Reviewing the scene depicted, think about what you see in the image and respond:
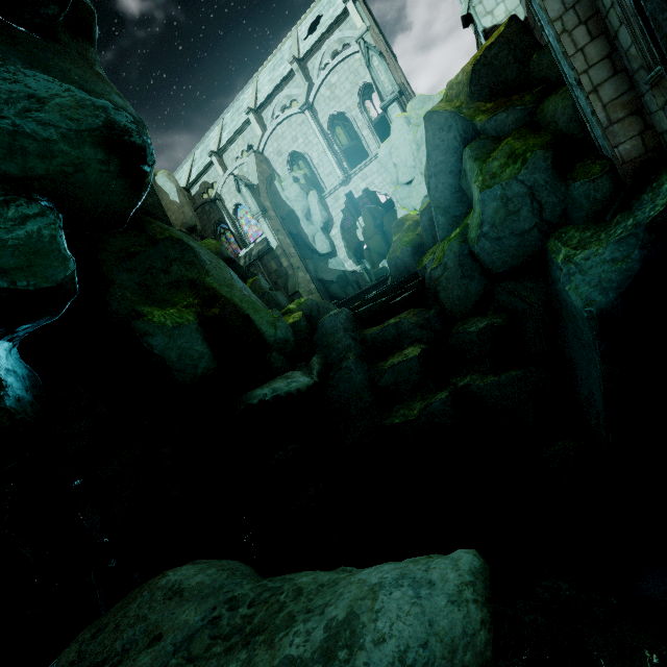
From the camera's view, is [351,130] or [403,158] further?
[351,130]

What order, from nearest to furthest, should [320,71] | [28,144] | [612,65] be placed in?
[612,65], [28,144], [320,71]

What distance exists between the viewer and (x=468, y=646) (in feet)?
8.38

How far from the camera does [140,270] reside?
8.52 meters

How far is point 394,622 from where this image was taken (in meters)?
2.86

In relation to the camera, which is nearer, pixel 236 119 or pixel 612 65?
pixel 612 65

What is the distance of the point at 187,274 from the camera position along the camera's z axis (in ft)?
29.8

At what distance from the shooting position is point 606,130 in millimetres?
5555

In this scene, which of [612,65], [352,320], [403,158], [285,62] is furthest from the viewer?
[285,62]

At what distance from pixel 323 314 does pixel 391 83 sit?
15623 millimetres

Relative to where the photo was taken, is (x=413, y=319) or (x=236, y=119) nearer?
(x=413, y=319)

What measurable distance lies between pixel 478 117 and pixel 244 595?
1044 centimetres

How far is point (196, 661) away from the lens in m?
3.52

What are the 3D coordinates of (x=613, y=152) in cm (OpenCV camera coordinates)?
(470, -304, 560)

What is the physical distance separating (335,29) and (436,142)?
26.5 metres

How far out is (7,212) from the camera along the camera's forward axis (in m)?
5.91

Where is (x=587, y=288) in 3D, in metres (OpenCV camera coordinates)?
(4.18, -0.75, 5.49)

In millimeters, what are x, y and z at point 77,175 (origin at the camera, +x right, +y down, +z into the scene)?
(-5161, -3185, 6727)

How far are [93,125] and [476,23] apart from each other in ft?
35.2

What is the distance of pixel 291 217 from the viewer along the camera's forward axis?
1098 inches

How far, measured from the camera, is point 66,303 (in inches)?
291

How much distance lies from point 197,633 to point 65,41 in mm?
12558

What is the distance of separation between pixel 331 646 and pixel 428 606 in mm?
926
